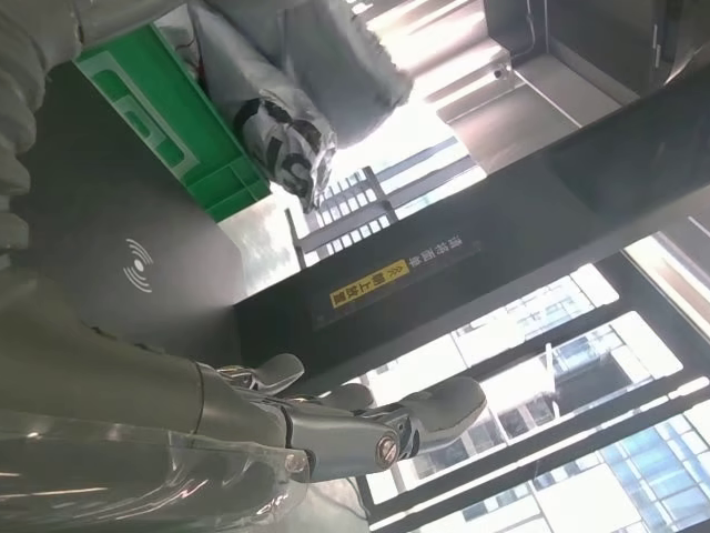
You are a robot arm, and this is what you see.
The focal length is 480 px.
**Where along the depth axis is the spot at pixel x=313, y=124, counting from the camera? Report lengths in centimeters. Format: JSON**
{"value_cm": 61.9}

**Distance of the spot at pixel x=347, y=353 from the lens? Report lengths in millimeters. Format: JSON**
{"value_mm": 489}

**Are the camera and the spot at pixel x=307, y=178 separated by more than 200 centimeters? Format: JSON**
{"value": false}

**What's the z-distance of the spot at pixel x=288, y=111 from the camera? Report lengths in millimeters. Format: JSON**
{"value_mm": 621}

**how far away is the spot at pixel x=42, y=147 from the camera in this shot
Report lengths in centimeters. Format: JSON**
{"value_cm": 37.2}

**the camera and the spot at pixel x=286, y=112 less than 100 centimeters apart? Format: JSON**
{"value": true}

